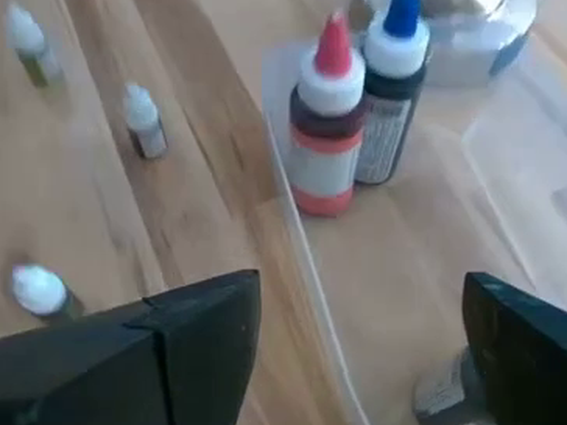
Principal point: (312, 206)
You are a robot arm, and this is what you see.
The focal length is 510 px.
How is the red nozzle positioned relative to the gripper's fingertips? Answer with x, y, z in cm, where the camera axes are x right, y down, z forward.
(-0.6, -7.9, 9.8)
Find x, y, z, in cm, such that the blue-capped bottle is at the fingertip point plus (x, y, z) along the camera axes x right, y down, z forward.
(2.2, -8.9, 11.1)
